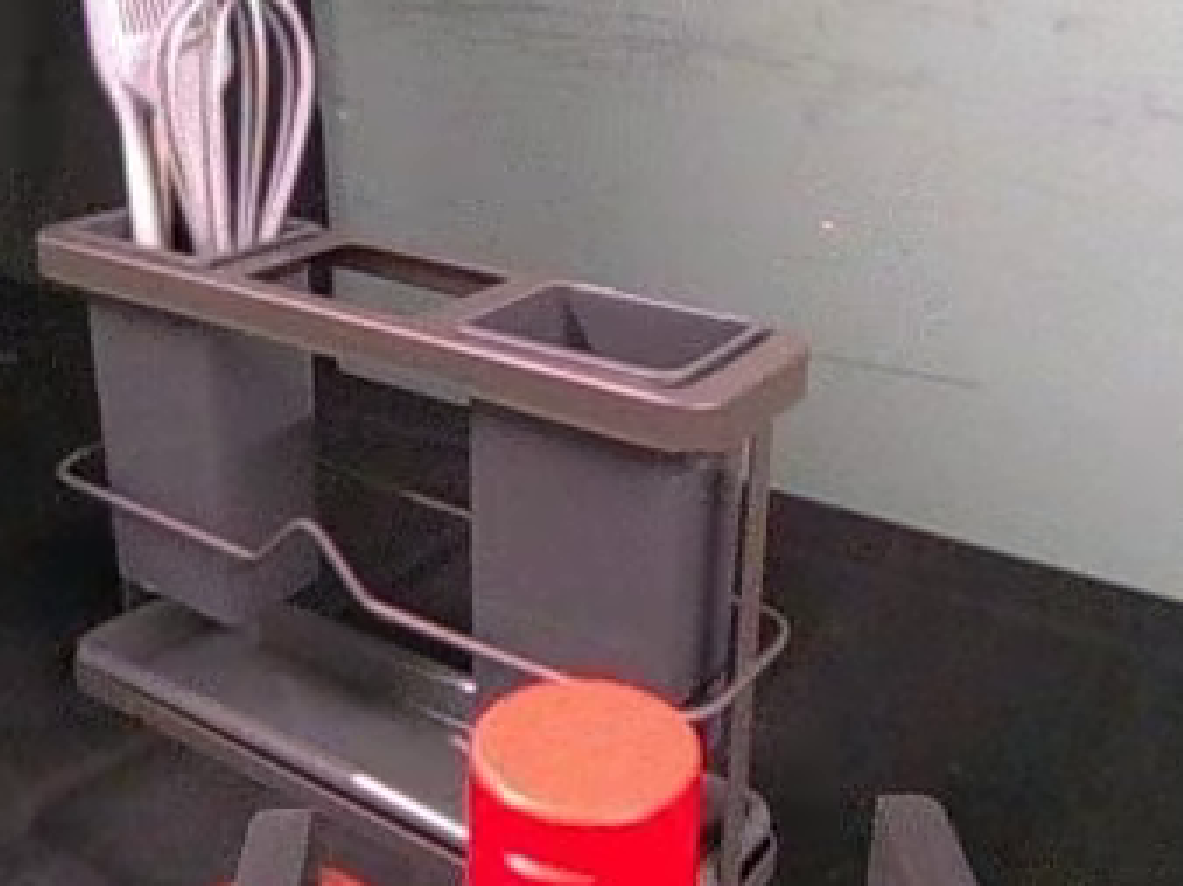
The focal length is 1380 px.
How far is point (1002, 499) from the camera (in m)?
0.877
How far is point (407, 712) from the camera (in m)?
0.439
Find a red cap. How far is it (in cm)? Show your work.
Position in the image: (586, 765)
Opposite edges: (470, 822), (698, 822)
Apparent span = 698 - 470 = 228 px
Physical span ≈ 2.8 cm
Distance from the camera = focal length · physical span / apparent span = 1380 · 2.8 / 228 = 16.9 cm
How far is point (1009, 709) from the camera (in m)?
0.467
